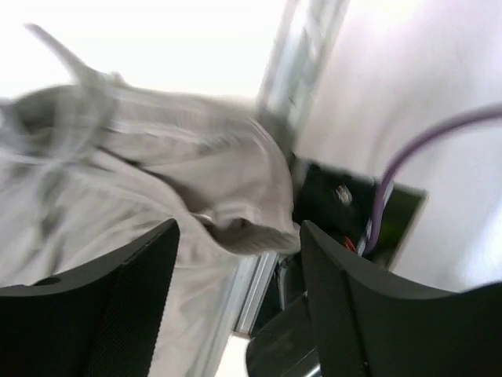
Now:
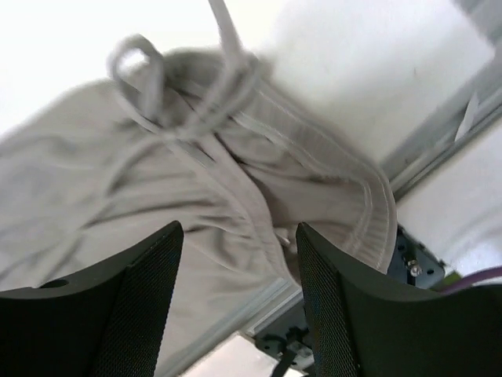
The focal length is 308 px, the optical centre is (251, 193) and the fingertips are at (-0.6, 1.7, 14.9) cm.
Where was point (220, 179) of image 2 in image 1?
[128, 186]
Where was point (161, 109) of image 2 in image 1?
[36, 143]
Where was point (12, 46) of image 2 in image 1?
out of view
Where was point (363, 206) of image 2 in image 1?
[263, 157]
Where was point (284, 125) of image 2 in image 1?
[152, 116]
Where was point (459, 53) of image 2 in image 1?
out of view
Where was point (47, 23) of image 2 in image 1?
out of view
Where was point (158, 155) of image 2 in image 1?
[67, 186]
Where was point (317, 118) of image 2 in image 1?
[170, 97]
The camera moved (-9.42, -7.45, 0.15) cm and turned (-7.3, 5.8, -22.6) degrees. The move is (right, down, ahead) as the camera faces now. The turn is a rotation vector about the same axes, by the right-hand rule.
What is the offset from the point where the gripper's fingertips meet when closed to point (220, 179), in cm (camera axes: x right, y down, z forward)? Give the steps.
In image 1: (128, 186)
Lens distortion: small
With the camera's turn undone = (128, 186) rotated by (7.3, -5.8, 22.6) degrees = (109, 90)
Shift in x = 109 − 220 = -111 px
Pixels from centre = 109 − 251 = -142 px
Depth = (focal length × move right − pixels from centre × move ahead) ÷ shift = (308 × (-9.42) − (-142) × 0.15) ÷ (-111) = (-2901.36 − (-21.3)) ÷ (-111) = -2880.06 ÷ (-111) = 25.9 cm
Right of the camera = (x − centre x) × depth ÷ focal length = (220 − 251) × 25.9 ÷ 308 = -2.6 cm
Down from the camera = (y − centre y) × depth ÷ focal length = (179 − 193) × 25.9 ÷ 308 = -1.2 cm
Offset = (right, down, depth) − fingertips = (-2.6, -1.2, 25.9) − (-0.6, 1.7, 14.9) = (-2.0, -2.9, 11.0) cm
Would closing now pinch that exact spot? no
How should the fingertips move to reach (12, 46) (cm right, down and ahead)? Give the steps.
In image 1: out of view, so can't triangulate
Depth ≈ 22.0 cm
Right of the camera ≈ -17.3 cm
Down from the camera ≈ -10.6 cm
Offset = (right, down, depth) − fingertips = (-17.3, -10.6, 22.0) − (-0.6, 1.7, 14.9) = (-16.7, -12.3, 7.1) cm
Would closing now pinch that exact spot? no
